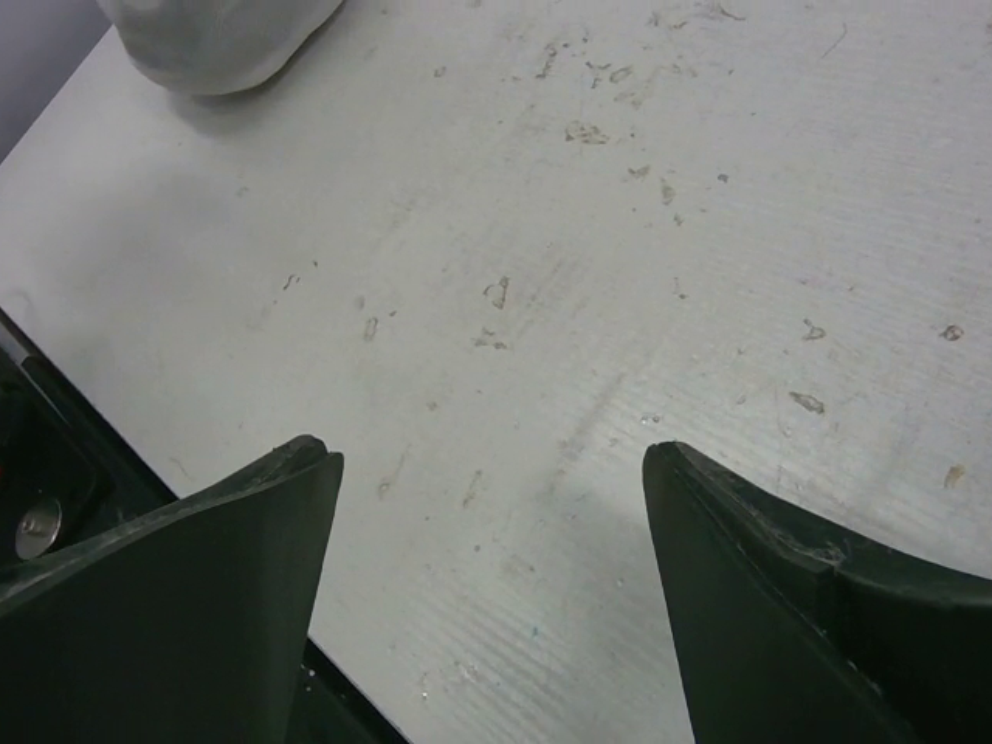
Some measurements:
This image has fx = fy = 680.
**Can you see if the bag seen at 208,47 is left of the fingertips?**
yep

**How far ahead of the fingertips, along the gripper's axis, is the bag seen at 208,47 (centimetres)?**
28.6

